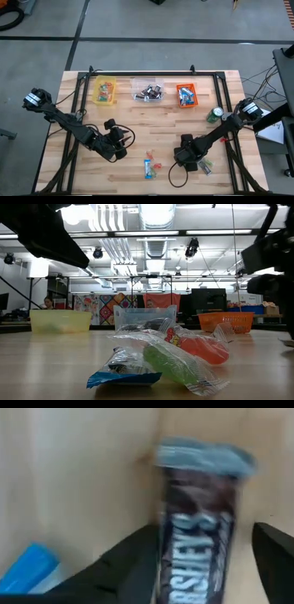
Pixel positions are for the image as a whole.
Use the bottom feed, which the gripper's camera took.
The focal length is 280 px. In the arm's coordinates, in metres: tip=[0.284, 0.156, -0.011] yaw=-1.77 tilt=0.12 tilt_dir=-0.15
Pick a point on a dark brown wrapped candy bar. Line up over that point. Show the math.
Dark brown wrapped candy bar: pixel (197, 553)
Spot straight below the gripper: (213, 538)
Offset right in the image ~ -0.007 m
Offset up in the image ~ 0.005 m (as if seen from straight overhead; perspective puts the point's pixel below the landing spot)
Image right, in the arm's axes = (cos(yaw), sin(yaw)) = (cos(-1.77), sin(-1.77)) = (-0.198, -0.980)
Image up, in the arm's axes = (-sin(yaw), cos(yaw)) = (0.980, -0.198)
Move = offset right * image right + offset up * image up = -0.007 * (-0.198, -0.980) + 0.005 * (0.980, -0.198) = (0.006, 0.006) m
Target = tip + move = (0.284, 0.156) + (0.006, 0.006) = (0.290, 0.162) m
Length of the move = sqrt(0.006**2 + 0.006**2) = 0.008 m
Already lined up (within 0.02 m)? 0.008 < 0.02, so yes
